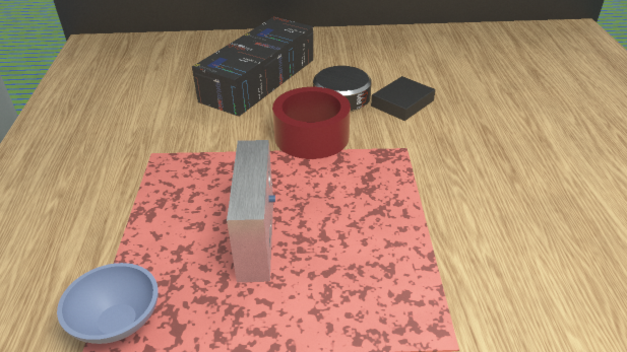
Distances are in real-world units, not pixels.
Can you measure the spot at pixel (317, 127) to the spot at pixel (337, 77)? ~15.8 cm.
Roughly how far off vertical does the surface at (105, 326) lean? ~89 degrees.
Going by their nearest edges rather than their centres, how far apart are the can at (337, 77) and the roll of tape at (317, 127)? ~2.0 cm.
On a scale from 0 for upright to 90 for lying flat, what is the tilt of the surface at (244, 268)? ~0 degrees.
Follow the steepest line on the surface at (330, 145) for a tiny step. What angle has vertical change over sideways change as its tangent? ~90 degrees.
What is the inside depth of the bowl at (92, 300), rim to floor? ~2.9 cm.
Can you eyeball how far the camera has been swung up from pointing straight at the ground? ~52 degrees.
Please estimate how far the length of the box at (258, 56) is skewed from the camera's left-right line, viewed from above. ~59 degrees.
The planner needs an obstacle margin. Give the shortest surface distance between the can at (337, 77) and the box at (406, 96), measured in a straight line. ~0.5 cm.
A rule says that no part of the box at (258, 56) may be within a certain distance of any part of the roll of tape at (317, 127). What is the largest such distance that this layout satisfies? ~6.7 cm.
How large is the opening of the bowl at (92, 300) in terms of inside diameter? ~7.8 cm.
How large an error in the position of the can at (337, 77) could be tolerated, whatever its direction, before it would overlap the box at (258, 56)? ~5.9 cm.
